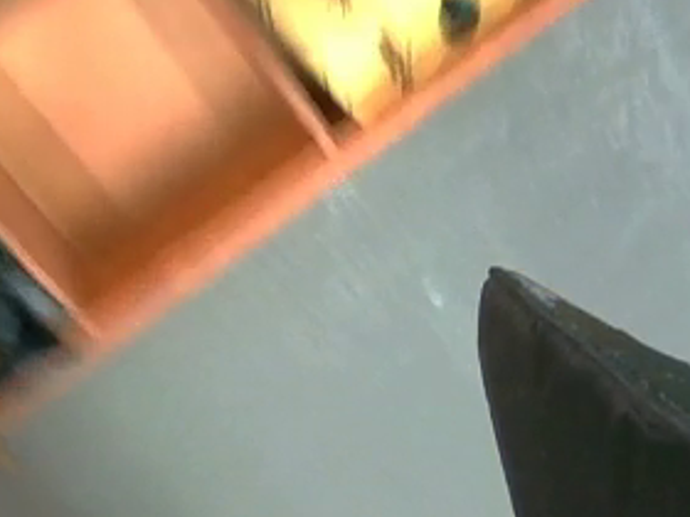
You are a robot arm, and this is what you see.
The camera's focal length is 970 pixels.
distance from camera to the point at column 178, row 193 (cm)?
29 cm

Quick sanity check: the point at column 314, row 510 more than 20 cm out from the camera?
yes

How far away does the point at column 57, row 104 sit from the point where this was shot (cm)?
28 cm

nearer the camera? the point at column 282, row 55 or the point at column 292, row 252
the point at column 282, row 55

What distance is the point at column 136, row 121 from the camera at (cm)?
29 cm

